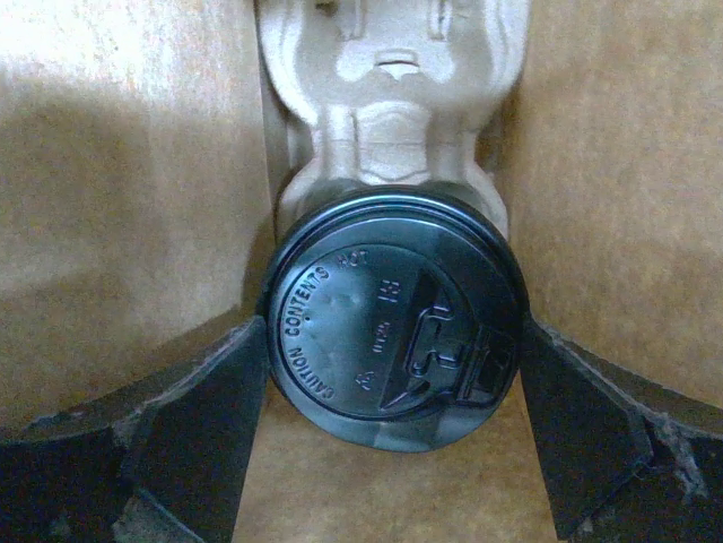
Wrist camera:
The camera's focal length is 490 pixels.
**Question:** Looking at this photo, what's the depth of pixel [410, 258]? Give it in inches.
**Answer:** 5.3 in

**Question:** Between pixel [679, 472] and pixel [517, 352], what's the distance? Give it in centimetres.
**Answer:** 7.8 cm

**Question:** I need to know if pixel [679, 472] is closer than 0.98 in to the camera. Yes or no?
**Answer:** no

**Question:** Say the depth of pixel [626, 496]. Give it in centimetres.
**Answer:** 7.6 cm

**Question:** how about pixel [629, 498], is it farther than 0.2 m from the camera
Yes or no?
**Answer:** no

